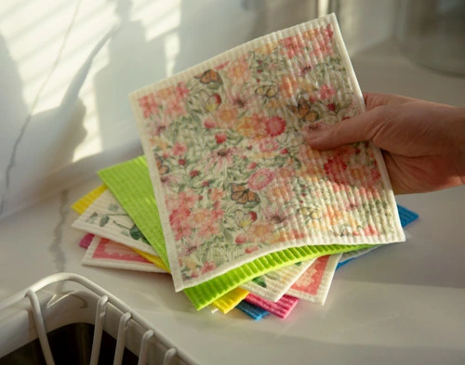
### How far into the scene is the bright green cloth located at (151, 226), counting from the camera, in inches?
35.5 in.

